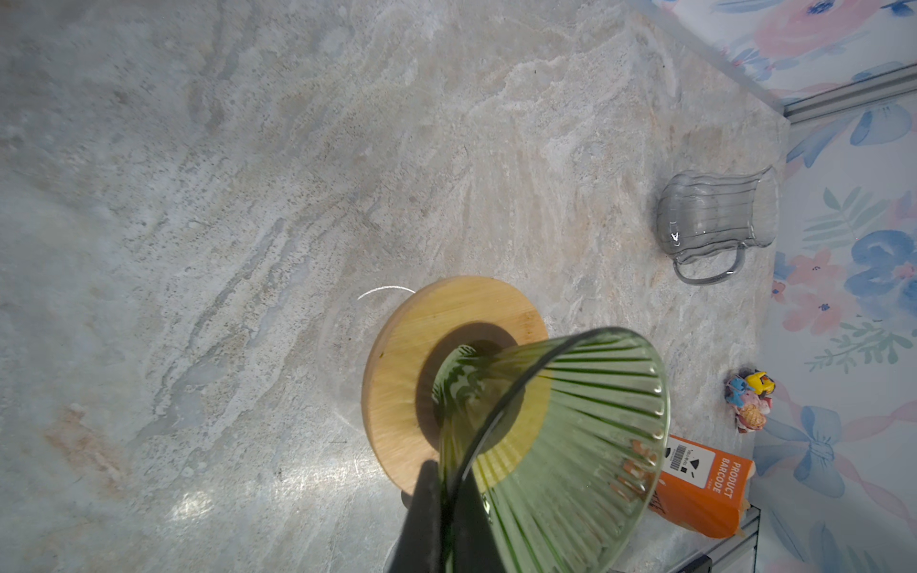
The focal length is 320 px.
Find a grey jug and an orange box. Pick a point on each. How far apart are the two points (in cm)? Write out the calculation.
Grey jug: at (714, 211), depth ≈ 35.3 cm
Orange box: at (698, 496), depth ≈ 34.5 cm
Difference across the image ≈ 28.9 cm
Depth difference = 35.3 - 34.5 = 0.8 cm
Distance = sqrt(difference across the image^2 + depth difference^2) = sqrt(28.9^2 + 0.8^2) = 28.9 cm
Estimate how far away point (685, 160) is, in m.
0.432
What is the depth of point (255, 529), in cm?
22.2
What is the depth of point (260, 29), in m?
0.202
